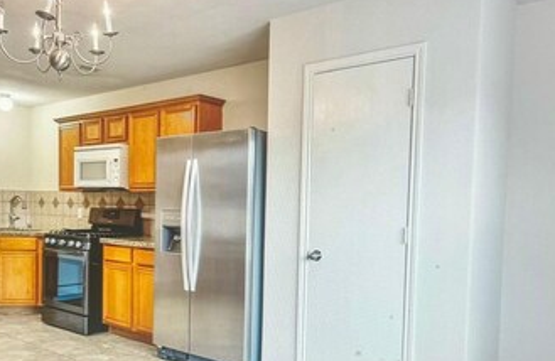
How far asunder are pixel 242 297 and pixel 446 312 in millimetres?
1416

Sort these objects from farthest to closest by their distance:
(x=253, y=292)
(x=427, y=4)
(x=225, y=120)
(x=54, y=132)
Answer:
(x=54, y=132) → (x=225, y=120) → (x=253, y=292) → (x=427, y=4)

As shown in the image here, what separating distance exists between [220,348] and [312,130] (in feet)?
5.73

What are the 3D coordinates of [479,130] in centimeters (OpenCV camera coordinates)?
(107, -27, 287)

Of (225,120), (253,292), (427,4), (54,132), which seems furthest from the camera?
(54,132)

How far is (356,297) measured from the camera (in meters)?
3.14

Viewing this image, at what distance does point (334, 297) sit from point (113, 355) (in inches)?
81.0

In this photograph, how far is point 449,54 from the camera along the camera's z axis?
9.55 ft

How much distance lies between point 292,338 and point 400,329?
0.76 meters

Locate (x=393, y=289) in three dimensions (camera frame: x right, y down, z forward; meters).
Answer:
(0.66, 0.64, 3.02)

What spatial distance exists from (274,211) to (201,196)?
0.65m

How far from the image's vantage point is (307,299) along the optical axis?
10.9ft

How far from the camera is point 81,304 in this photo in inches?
185

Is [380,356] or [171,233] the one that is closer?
[380,356]

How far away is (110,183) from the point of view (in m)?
5.07

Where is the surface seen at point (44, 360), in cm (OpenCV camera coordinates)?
(-186, 143, 382)

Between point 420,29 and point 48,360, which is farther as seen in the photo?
point 48,360

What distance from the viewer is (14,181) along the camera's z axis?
6.39m

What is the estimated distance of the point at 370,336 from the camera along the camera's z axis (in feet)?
10.1

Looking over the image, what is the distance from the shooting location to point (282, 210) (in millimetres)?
3515

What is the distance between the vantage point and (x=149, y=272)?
4.41 meters

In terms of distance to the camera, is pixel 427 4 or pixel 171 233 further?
pixel 171 233

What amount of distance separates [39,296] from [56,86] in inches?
93.4
